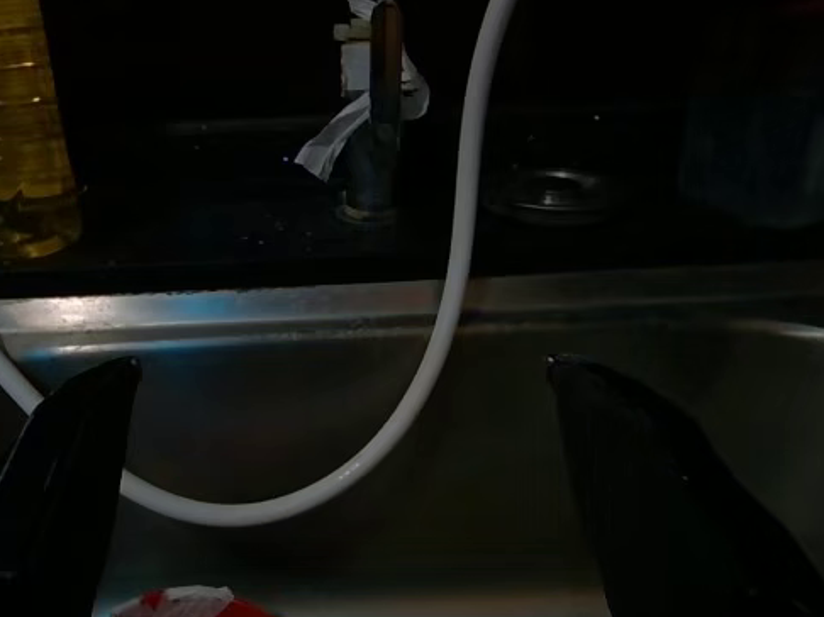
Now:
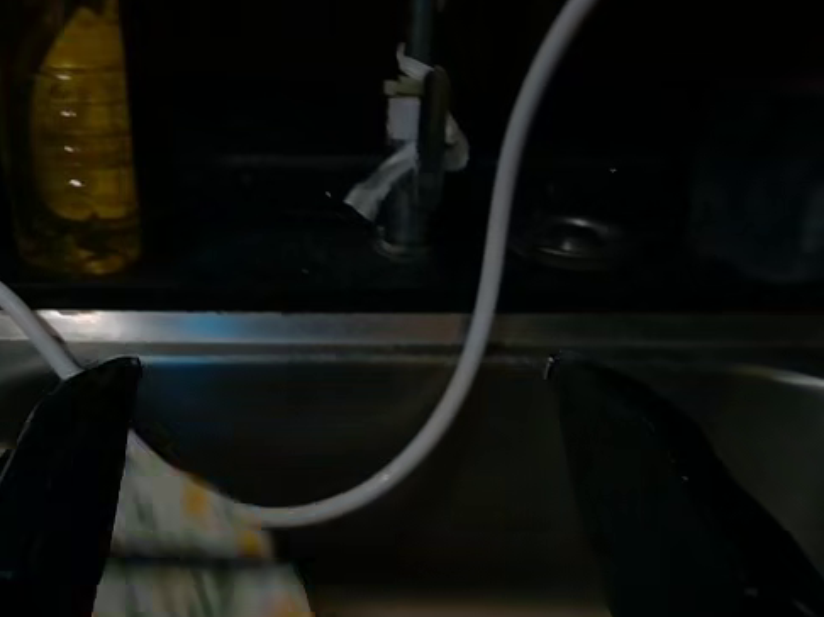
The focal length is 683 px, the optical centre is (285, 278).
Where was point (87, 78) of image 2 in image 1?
[4, 41]
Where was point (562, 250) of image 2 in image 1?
[542, 204]
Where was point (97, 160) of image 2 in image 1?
[23, 132]
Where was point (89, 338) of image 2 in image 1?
[25, 328]
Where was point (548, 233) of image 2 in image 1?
[527, 187]
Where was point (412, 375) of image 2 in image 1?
[382, 350]
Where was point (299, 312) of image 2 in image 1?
[255, 288]
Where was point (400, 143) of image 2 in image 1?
[356, 94]
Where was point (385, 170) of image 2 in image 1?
[338, 123]
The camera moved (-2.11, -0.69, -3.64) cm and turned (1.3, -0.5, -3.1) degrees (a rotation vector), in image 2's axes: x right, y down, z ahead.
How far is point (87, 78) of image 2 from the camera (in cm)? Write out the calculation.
Match in image 1: (4, 41)
Lens distortion: small
Without the rotation = (4, 41) rotated by (-1.3, 0.5, 3.1) degrees = (26, 45)
Parallax in x = 26 - 87 = -61 px
Pixels from centre = 26 - 285 = -259 px
Depth = (focal length * move right - pixels from centre * move ahead) / parallax = (683 * (-2.11) - (-259) * (-3.64)) / (-61) = (-1441.13 - 942.76) / (-61) = -2383.89 / (-61) = 39.1 cm
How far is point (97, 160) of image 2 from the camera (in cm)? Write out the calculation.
Match in image 1: (23, 132)
Lens distortion: small
Without the rotation = (23, 132) rotated by (-1.3, 0.5, 3.1) degrees = (39, 135)
Parallax in x = 39 - 97 = -58 px
Pixels from centre = 39 - 285 = -246 px
Depth = (focal length * move right - pixels from centre * move ahead) / parallax = (683 * (-2.11) - (-246) * (-3.64)) / (-58) = (-1441.13 - 895.44) / (-58) = -2336.57 / (-58) = 40.3 cm
